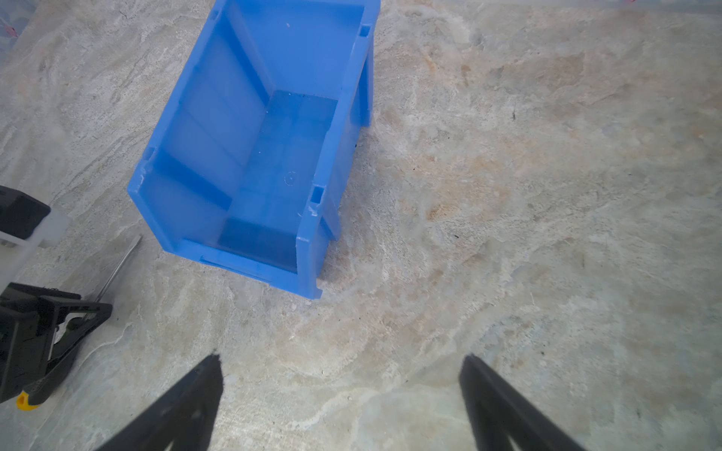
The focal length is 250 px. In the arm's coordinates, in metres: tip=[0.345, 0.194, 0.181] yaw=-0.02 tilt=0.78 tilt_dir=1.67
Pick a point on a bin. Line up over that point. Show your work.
Bin: pixel (339, 128)
Going straight down, the gripper lands at: (369, 334)
Gap right in the picture: about -0.015 m
Gap up in the picture: about 0.140 m
Picture right, in the arm's axes = (cos(yaw), sin(yaw)) = (cos(-0.02), sin(-0.02)) = (1.000, -0.020)
Picture up, in the arm's axes = (-sin(yaw), cos(yaw)) = (0.020, 1.000)
Move = gap right * picture right + gap up * picture up = -0.015 * (1.000, -0.020) + 0.140 * (0.020, 1.000) = (-0.012, 0.140) m
Target = tip + move = (0.345, 0.194) + (-0.012, 0.140) = (0.333, 0.334) m
Distance to move = sqrt((-0.012)^2 + 0.140^2) = 0.141 m
Lined up already (within 0.02 m)? 0.141 >= 0.02, so no
